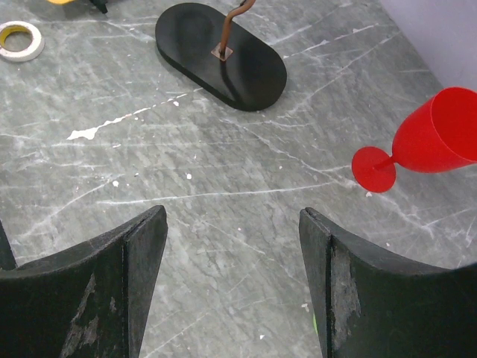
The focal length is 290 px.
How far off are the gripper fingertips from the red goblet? Approximately 0.246 m.
